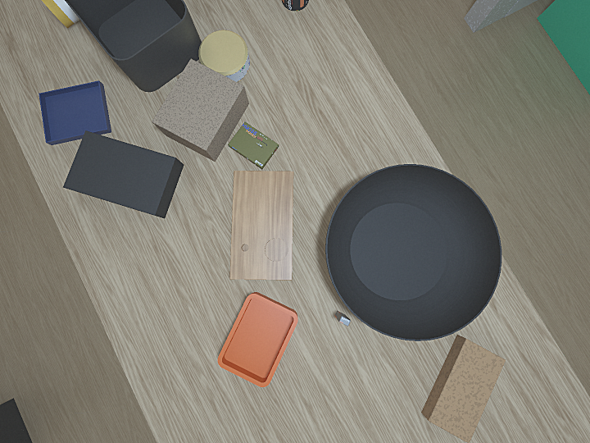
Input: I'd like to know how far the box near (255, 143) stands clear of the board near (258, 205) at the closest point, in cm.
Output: 0.4 cm
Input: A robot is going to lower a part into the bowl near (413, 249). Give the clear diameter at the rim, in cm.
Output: 25.3 cm
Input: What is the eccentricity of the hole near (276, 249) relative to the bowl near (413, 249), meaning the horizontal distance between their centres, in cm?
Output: 20.4 cm
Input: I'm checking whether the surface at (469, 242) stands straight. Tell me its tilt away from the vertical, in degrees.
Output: 44 deg
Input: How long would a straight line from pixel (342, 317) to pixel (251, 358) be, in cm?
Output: 16.6 cm
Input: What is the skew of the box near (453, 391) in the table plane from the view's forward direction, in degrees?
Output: 26 deg
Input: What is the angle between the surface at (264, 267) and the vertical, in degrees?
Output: 90 deg
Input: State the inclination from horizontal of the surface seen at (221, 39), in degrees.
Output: 0 deg
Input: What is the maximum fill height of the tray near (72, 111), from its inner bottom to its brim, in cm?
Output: 1.1 cm
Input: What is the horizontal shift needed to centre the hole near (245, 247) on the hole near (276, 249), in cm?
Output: 5.2 cm
